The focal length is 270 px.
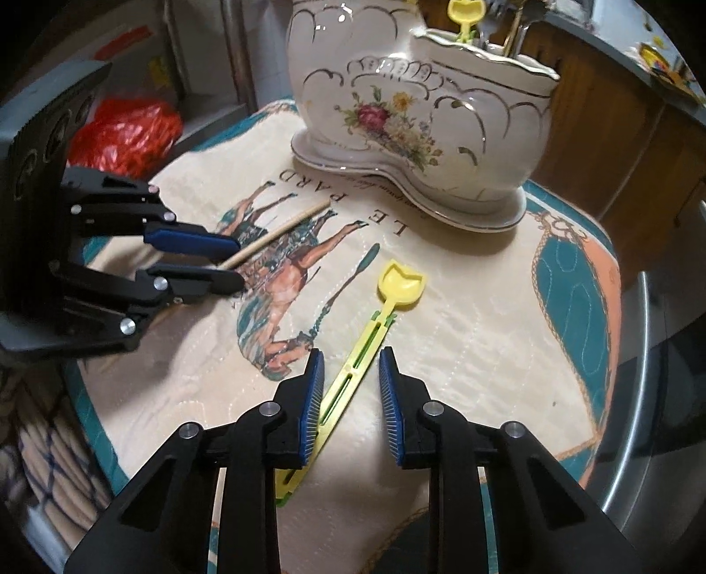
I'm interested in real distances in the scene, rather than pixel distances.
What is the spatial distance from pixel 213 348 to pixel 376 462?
98 millimetres

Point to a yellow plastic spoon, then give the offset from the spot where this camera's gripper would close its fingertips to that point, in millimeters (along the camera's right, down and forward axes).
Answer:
(399, 287), offset (23, -39, 14)

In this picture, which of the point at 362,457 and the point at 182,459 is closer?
the point at 182,459

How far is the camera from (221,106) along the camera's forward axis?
415mm

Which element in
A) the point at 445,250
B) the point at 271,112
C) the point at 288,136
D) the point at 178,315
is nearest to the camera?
the point at 178,315

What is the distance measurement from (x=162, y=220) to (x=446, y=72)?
0.165m

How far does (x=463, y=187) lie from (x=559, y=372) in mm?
119

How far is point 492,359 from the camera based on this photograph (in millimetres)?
126

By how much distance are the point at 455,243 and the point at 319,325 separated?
0.101 metres

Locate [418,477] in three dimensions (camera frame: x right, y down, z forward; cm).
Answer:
(2.9, 8.2, 9.8)

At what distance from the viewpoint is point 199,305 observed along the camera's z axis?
13.8cm

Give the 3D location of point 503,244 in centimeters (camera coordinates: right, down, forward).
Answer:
(10.4, -3.3, 16.6)

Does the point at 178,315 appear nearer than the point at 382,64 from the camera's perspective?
No

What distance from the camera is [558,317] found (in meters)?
0.136

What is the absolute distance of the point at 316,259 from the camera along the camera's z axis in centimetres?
15.7

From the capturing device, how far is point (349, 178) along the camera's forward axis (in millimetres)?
199

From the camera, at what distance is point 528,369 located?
0.397 ft

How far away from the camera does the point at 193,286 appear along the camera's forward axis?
0.122 meters

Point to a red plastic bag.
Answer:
(128, 132)
